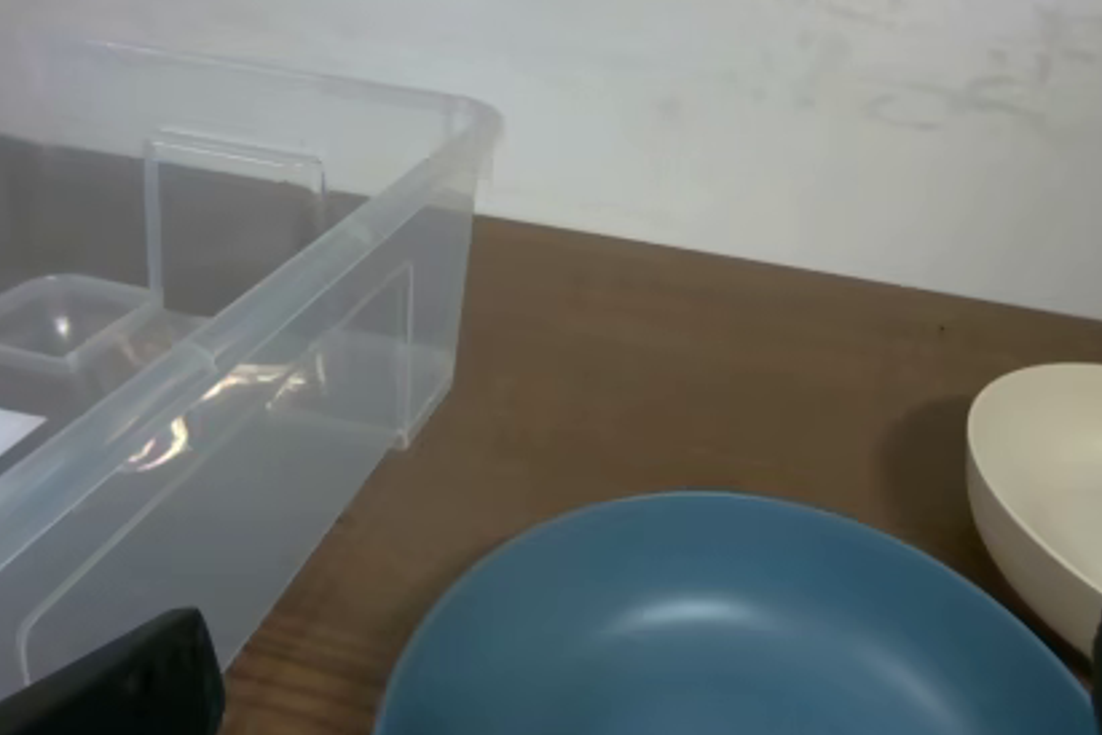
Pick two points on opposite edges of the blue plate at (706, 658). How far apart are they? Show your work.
Real size ≈ 19.3 cm
Edges: (403, 658), (1055, 658)
Size in pixels = 1055 - 403 = 652 px
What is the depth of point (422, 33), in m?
0.592
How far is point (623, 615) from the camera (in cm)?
31.3
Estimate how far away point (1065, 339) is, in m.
0.569
